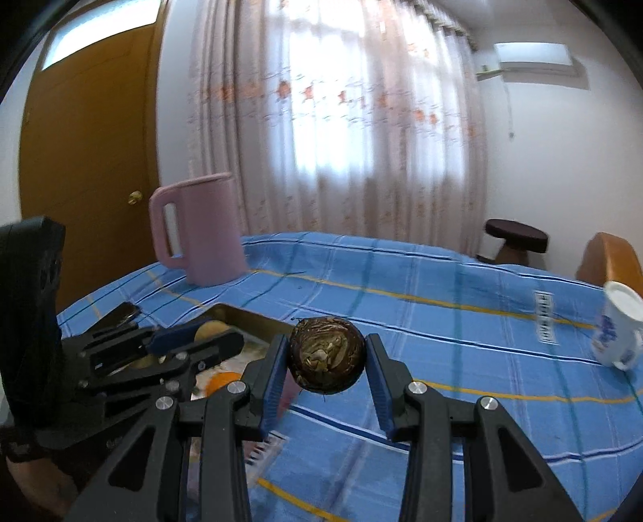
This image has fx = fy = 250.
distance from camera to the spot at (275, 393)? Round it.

About 3 in.

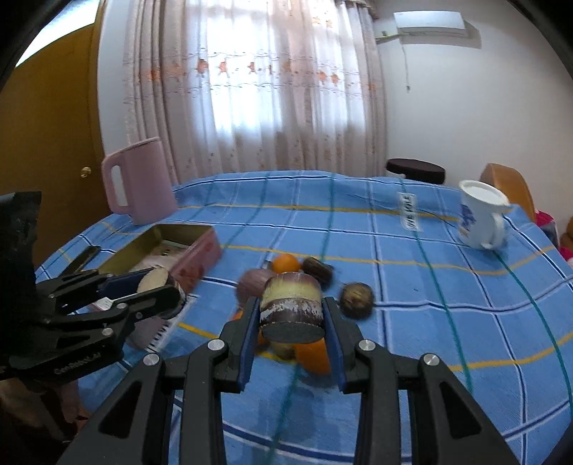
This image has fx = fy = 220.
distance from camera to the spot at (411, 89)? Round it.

About 65 in.

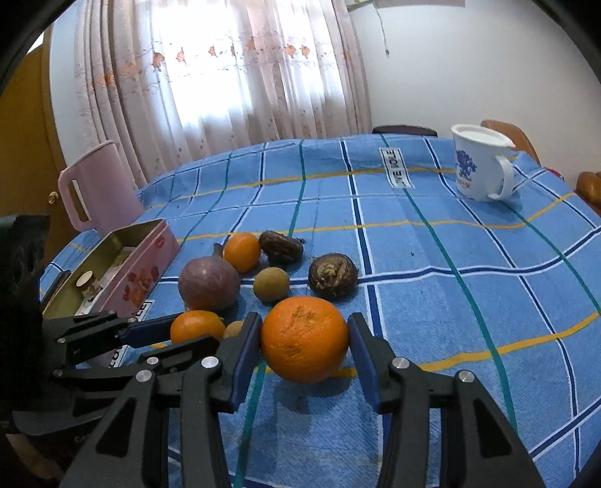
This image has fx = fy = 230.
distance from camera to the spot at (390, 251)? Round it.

About 8 in.

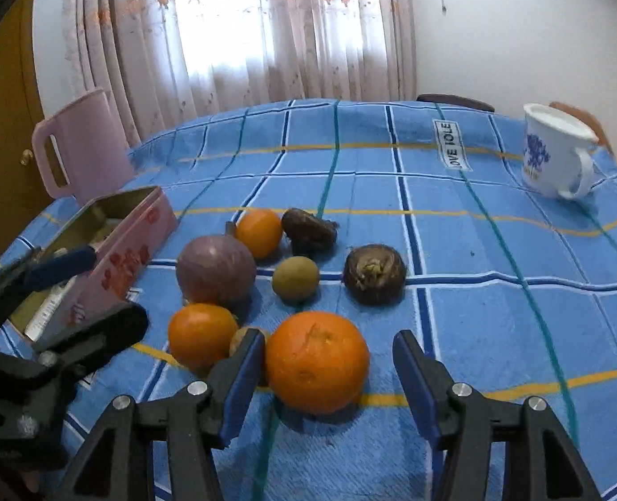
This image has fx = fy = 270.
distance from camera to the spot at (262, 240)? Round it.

About 8 in.

